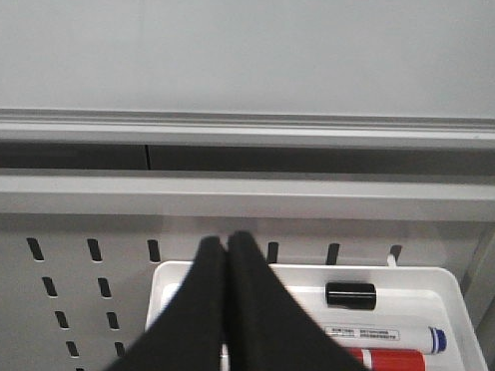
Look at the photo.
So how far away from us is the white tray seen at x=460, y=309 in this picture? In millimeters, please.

The depth is 312 mm.

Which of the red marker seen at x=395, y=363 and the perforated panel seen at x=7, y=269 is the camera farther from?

The perforated panel is the more distant one.

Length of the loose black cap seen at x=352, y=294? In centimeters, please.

Roughly 3 cm.

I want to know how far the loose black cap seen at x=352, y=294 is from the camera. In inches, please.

Looks like 13 in.

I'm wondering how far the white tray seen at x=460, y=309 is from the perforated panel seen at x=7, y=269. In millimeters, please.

Best guess: 306 mm.

